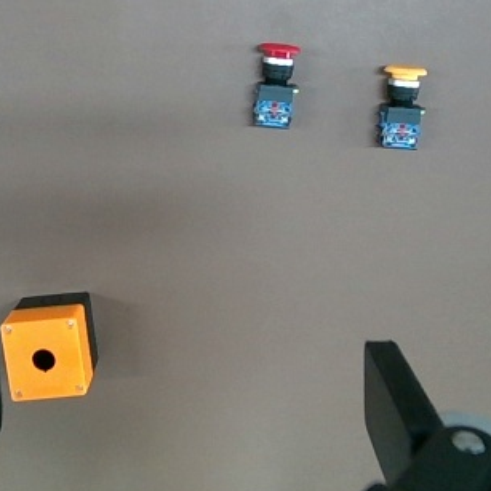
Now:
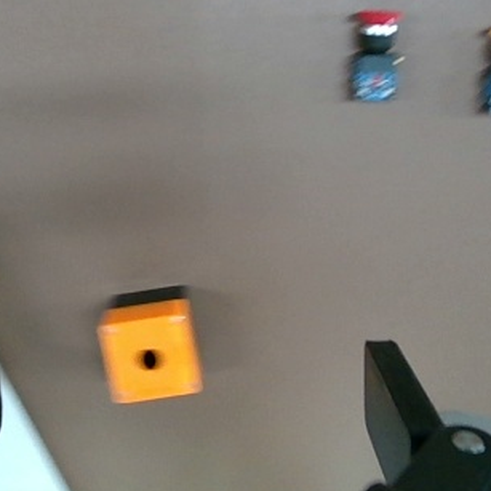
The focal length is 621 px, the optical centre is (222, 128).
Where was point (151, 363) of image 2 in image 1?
[46, 364]
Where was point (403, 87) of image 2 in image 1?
[302, 116]
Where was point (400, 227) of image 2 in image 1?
[295, 249]
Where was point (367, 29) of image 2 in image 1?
[270, 60]
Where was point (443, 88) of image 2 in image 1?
[340, 120]
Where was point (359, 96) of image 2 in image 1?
[260, 122]
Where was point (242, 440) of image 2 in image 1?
[136, 447]
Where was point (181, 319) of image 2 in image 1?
[77, 322]
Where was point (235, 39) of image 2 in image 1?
[147, 61]
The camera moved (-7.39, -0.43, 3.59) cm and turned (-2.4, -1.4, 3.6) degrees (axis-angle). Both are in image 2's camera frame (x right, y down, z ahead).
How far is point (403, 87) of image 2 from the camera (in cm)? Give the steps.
In image 1: (302, 116)
Lens distortion: small
Corrected for the turn = (302, 116) rotated by (2.4, 1.4, -3.6) degrees = (316, 84)
Parallax in x = 316 - 403 = -87 px
Pixels from centre = 316 - 222 = 94 px
Depth = (focal length × move right - pixels from centre × move ahead) / parallax = (621 × (-7.39) - 94 × 3.59) / (-87) = (-4589.19 - 337.46) / (-87) = -4926.65 / (-87) = 56.6 cm
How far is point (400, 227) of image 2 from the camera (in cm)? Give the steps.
In image 1: (295, 249)
Lens distortion: small
Corrected for the turn = (295, 249) rotated by (2.4, 1.4, -3.6) degrees = (316, 217)
Parallax in x = 316 - 400 = -84 px
Pixels from centre = 316 - 222 = 94 px
Depth = (focal length × move right - pixels from centre × move ahead) / parallax = (621 × (-7.39) - 94 × 3.59) / (-84) = (-4589.19 - 337.46) / (-84) = -4926.65 / (-84) = 58.7 cm
